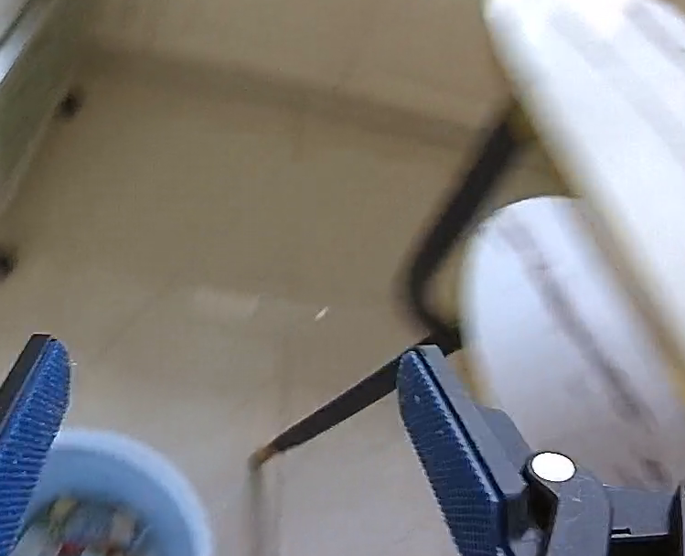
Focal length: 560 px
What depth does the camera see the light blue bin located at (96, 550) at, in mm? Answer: Approximately 706 millimeters.
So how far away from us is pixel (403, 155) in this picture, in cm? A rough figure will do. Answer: It's roughly 149 centimeters from the lens.
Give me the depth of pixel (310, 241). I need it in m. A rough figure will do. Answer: 1.23 meters.
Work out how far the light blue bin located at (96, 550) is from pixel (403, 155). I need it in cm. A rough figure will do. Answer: ~115 centimeters
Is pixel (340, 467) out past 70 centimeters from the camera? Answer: Yes
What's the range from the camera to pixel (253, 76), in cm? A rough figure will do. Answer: I'd say 132 centimeters.
